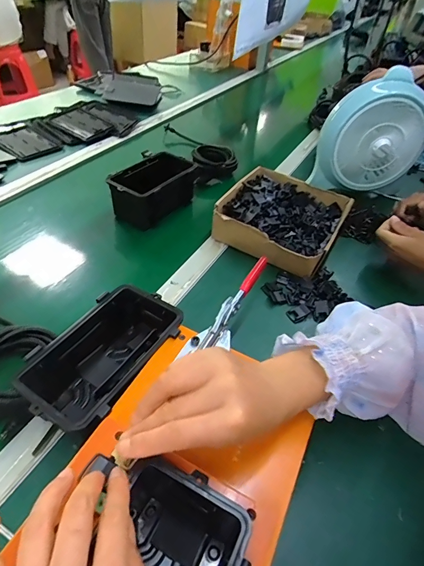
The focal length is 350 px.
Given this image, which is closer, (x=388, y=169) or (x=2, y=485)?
(x=2, y=485)

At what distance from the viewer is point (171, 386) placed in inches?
10.52

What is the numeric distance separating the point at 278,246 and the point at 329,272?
115mm

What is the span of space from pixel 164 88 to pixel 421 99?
2.916ft

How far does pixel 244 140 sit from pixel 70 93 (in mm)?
869

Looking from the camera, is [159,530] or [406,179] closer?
[159,530]

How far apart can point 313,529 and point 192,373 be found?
234 millimetres

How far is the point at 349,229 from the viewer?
2.359 ft

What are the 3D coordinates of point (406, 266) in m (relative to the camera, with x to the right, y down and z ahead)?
(0.331, -0.027, 0.599)

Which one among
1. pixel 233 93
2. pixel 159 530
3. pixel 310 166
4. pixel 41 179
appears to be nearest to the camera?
pixel 159 530

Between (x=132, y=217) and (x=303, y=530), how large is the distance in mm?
542

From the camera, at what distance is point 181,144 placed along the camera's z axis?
0.980m

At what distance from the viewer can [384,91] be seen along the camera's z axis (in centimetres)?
68.9

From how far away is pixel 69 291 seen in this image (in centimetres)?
69.5

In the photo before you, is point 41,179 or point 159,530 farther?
point 41,179

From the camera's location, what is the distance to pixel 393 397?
0.357 m

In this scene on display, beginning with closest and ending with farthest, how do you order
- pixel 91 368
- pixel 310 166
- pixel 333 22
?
pixel 91 368, pixel 310 166, pixel 333 22

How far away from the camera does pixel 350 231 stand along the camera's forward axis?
718 millimetres

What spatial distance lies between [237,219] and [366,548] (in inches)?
18.33

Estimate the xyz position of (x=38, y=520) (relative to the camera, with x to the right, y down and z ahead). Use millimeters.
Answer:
(-102, 140, 208)

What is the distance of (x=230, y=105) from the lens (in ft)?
5.304

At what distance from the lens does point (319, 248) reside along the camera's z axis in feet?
2.000

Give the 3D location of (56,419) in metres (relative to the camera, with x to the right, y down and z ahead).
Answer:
(-0.145, 0.128, 0.329)
